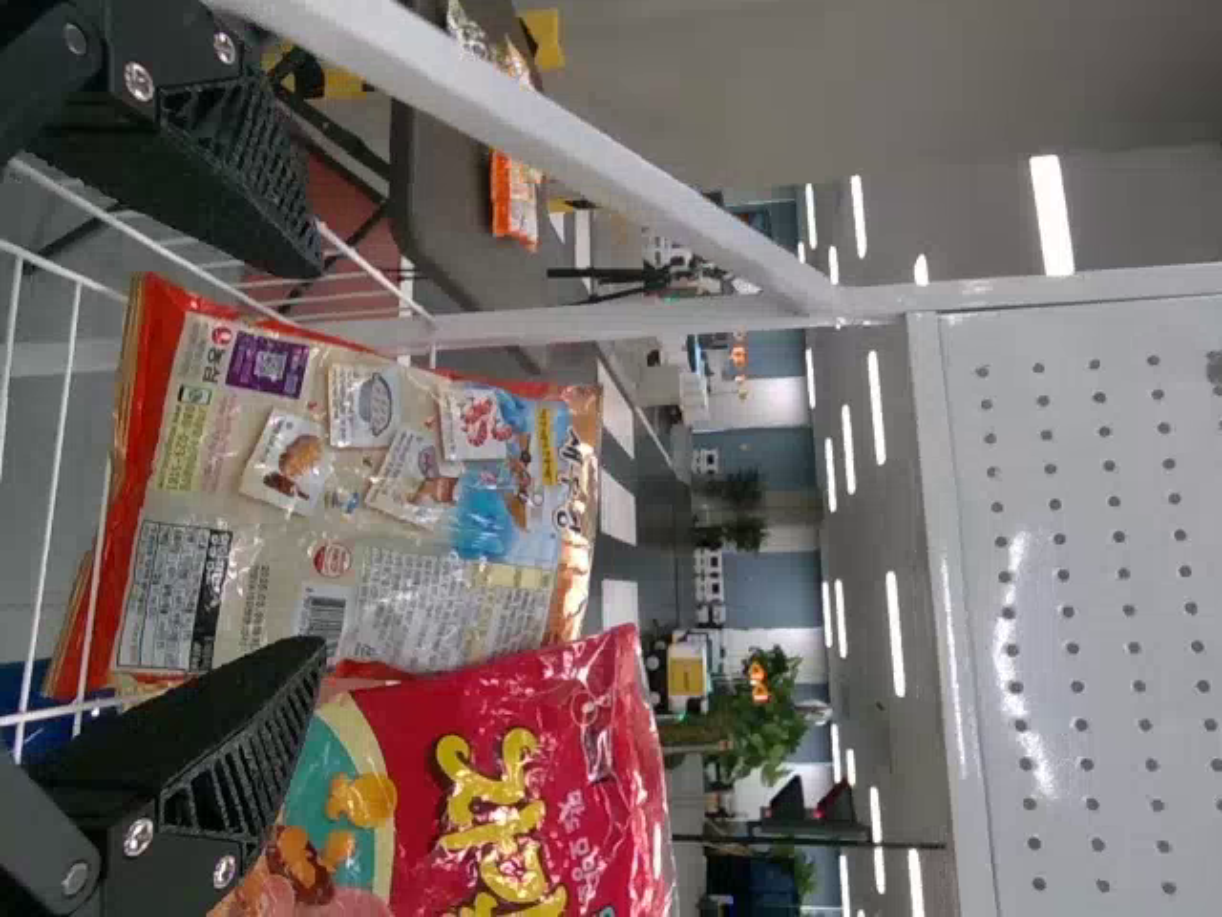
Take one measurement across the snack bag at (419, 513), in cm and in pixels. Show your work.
Physical span ≈ 20.4 cm
Edges: (113, 481), (593, 532)
Apparent span = √((593 − 113)² + (532 − 481)²) = 483 px
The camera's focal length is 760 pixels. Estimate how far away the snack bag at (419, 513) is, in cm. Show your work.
Distance = focal length × physical span ÷ apparent span = 760 × 20.4 ÷ 483 = 32.1 cm
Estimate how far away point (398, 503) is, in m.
0.33
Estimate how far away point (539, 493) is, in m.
0.36
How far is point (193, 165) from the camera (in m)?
0.12
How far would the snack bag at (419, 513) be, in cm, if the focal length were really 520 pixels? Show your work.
Distance = focal length × physical span ÷ apparent span = 520 × 20.4 ÷ 483 = 22.0 cm
